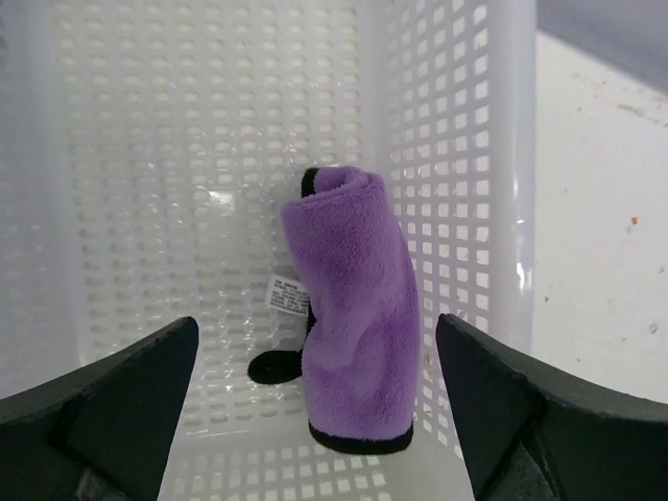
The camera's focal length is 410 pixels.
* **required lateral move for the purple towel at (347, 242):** right
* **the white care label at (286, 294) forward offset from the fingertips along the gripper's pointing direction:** 0.07 metres
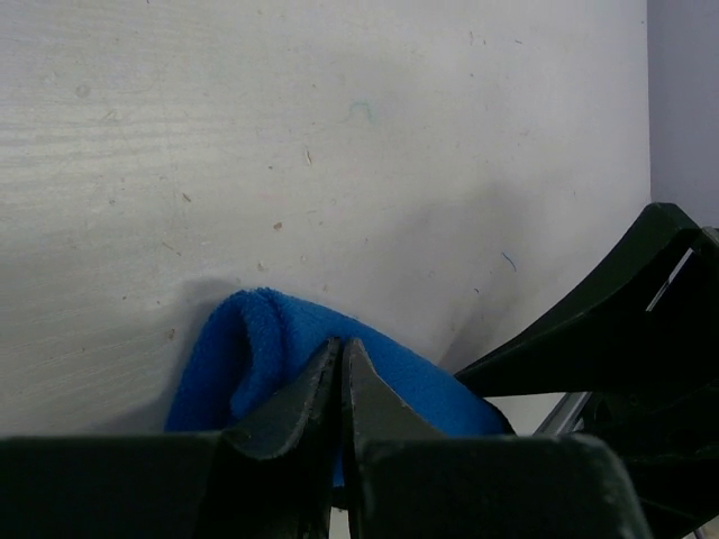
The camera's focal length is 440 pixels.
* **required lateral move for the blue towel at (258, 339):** left
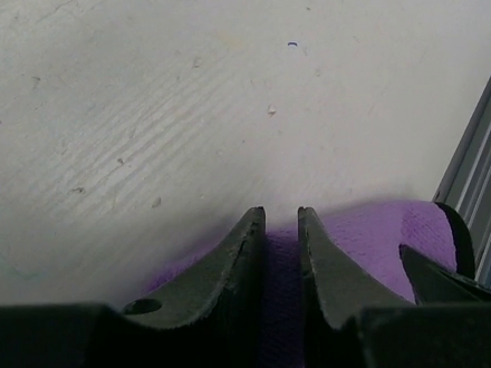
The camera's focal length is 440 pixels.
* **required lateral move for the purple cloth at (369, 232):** right
